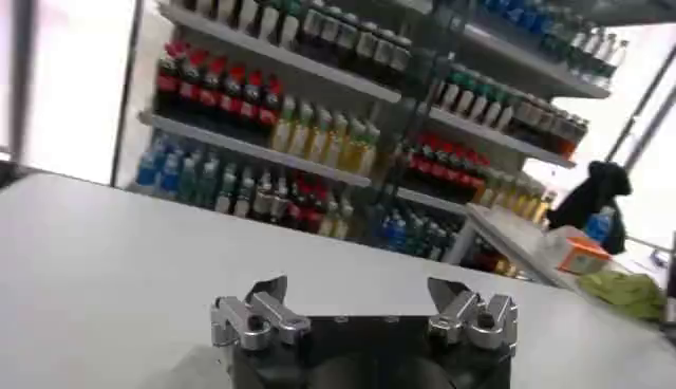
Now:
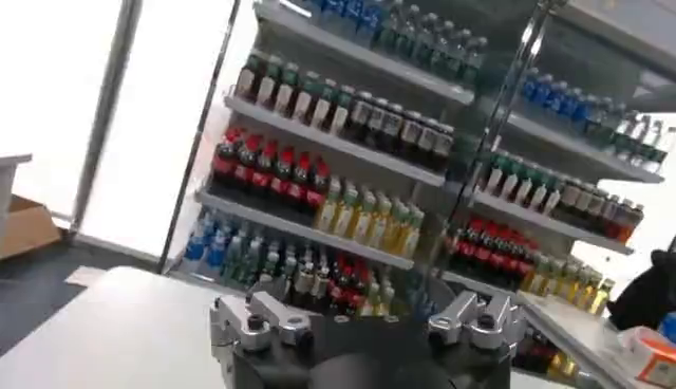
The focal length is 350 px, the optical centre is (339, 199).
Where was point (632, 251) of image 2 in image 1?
[574, 164]
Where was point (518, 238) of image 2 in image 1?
[471, 154]
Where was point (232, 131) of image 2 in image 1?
[174, 45]
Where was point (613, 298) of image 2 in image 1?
[553, 207]
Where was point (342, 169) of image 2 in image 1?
[296, 86]
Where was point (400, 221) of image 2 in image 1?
[356, 139]
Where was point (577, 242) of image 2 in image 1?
[528, 160]
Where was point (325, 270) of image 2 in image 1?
[283, 190]
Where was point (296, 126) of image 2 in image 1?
[243, 38]
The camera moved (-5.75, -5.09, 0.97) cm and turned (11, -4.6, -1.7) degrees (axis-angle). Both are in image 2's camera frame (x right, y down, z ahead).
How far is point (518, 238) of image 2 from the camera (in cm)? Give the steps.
Match in image 1: (471, 154)
Lens distortion: small
Corrected for the turn = (471, 154) rotated by (-11, 4.6, 1.7) degrees = (504, 226)
Disparity in x = 504 - 518 = -14 px
Pixels from centre = 504 - 339 = 165 px
Depth = (focal length * move right - pixels from centre * move ahead) / disparity = (350 * (-5.75) - 165 * 0.97) / (-14) = (-2012.5 - 160.05) / (-14) = -2172.55 / (-14) = 155.2 cm
